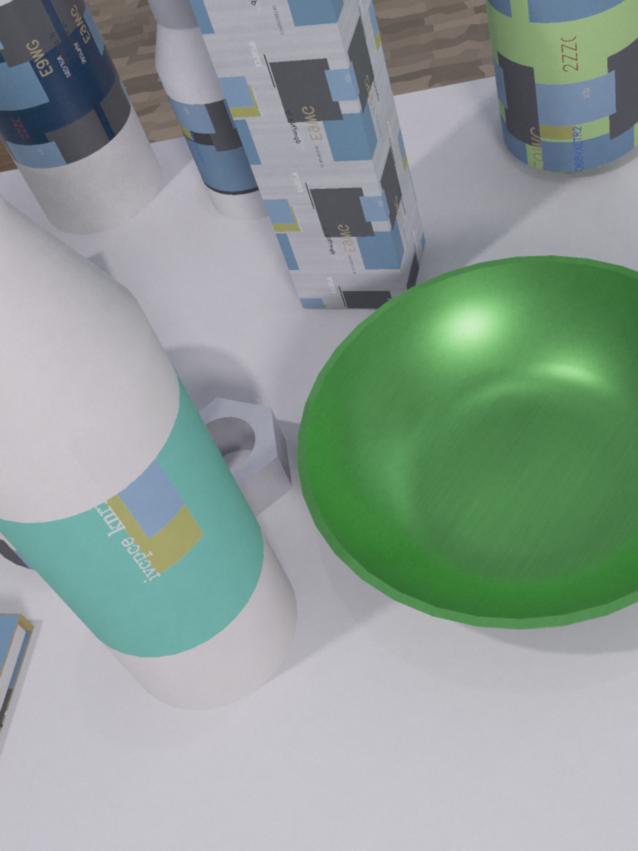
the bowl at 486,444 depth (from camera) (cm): 37
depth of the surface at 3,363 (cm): 22
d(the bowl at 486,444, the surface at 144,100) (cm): 164
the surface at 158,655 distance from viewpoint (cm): 31
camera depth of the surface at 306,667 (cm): 34
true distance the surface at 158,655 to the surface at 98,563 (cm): 5
